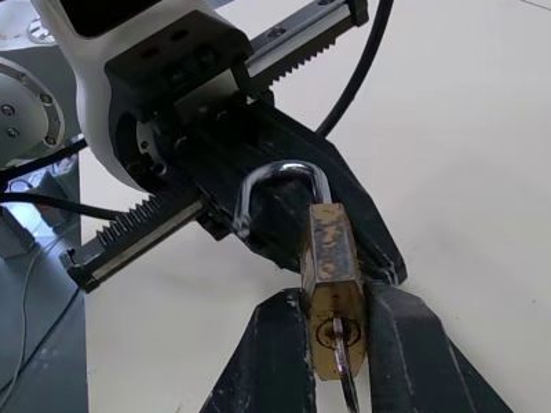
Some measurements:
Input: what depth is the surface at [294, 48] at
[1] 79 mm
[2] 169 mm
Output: 2
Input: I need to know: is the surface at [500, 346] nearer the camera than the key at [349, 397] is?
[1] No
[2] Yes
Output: 1
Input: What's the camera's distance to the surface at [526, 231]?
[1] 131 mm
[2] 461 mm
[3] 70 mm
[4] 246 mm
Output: 4
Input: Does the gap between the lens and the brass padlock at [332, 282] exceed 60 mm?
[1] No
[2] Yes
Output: 2
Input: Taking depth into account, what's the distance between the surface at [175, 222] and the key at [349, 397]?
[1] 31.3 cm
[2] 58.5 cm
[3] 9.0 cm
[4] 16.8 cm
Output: 3
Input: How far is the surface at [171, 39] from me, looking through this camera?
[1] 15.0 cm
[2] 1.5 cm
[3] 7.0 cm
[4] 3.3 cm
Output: 1
